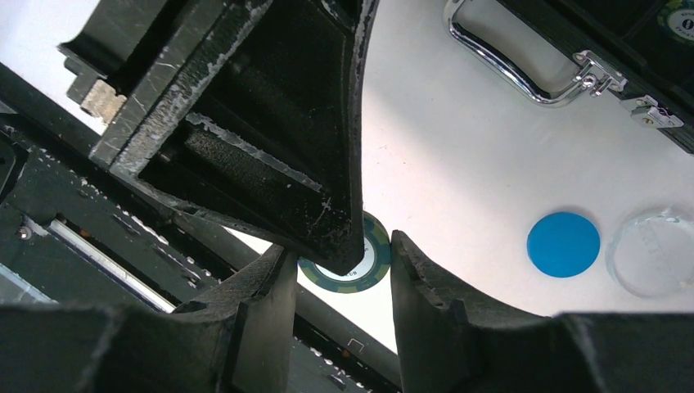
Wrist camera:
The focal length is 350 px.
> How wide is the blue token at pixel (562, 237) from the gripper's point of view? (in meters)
0.05 meters
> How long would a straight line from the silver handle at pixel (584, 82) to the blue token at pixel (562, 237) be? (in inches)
4 inches
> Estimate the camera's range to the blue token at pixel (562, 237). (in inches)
10 inches
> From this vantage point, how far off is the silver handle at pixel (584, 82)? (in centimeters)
21 centimeters
